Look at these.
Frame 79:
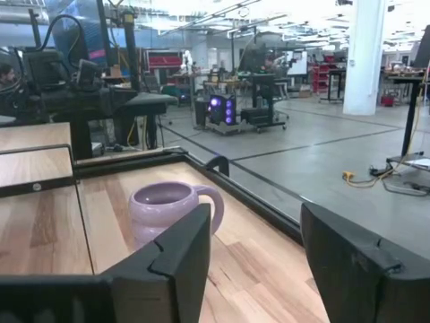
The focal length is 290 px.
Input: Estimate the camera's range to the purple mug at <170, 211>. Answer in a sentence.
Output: Seen from the camera, the purple mug at <170, 211> lies at a depth of 1.1 feet.
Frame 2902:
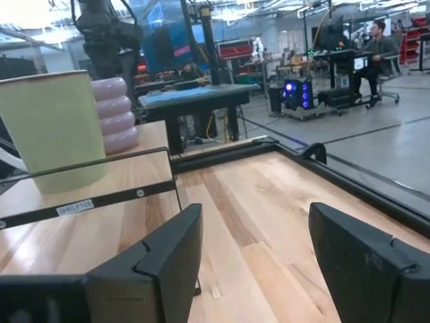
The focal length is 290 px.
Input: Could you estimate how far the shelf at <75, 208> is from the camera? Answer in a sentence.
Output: Seen from the camera, the shelf at <75, 208> lies at a depth of 1.0 feet.
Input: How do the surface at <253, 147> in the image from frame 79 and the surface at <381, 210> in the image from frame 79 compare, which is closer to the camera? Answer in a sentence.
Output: Comparing how far the surface at <253, 147> in the image from frame 79 and the surface at <381, 210> in the image from frame 79 are from the camera, the nearer is the surface at <381, 210> in the image from frame 79.
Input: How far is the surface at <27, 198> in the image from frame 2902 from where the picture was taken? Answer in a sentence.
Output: The camera is separated from the surface at <27, 198> in the image from frame 2902 by 1.1 feet.
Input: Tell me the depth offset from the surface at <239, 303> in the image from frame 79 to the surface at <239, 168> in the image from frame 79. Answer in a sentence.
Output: From the camera, the surface at <239, 168> in the image from frame 79 is more distant than the surface at <239, 303> in the image from frame 79 by 9.8 feet.
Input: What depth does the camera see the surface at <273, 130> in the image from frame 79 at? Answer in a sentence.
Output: Judging by eye, the surface at <273, 130> in the image from frame 79 is 16.3 feet from the camera.
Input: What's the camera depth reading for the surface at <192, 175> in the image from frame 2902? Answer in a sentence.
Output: The camera sees the surface at <192, 175> in the image from frame 2902 at a depth of 2.4 feet.
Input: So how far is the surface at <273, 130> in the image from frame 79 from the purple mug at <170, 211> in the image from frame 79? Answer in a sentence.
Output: Between the surface at <273, 130> in the image from frame 79 and the purple mug at <170, 211> in the image from frame 79, the distance is 15.7 feet.
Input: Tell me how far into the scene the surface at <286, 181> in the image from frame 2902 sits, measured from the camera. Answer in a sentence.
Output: Relative to the camera, the surface at <286, 181> in the image from frame 2902 sits at a depth of 2.0 feet.
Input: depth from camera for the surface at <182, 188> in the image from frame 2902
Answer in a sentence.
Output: Looking through the camera, the surface at <182, 188> in the image from frame 2902 is about 2.2 feet away.
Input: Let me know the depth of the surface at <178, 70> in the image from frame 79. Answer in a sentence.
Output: From where the picture was taken, the surface at <178, 70> in the image from frame 79 is about 17.4 feet away.
